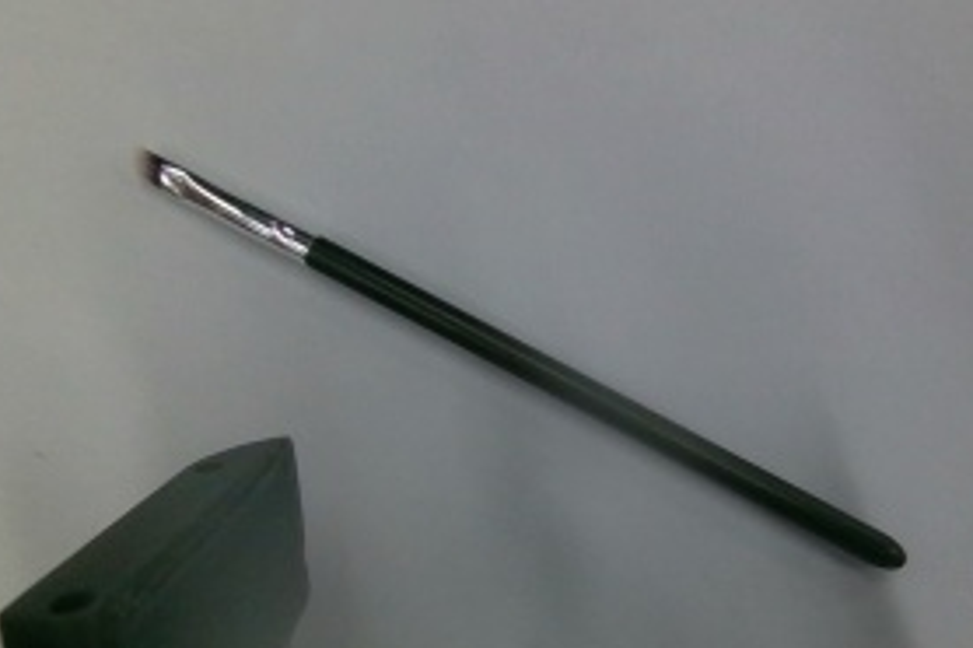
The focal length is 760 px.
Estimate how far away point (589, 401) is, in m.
0.13
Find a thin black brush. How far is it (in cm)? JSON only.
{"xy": [537, 362], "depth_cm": 13.3}
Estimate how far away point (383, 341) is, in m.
0.14
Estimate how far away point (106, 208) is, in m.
0.14
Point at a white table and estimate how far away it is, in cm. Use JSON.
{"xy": [890, 211], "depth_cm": 13.7}
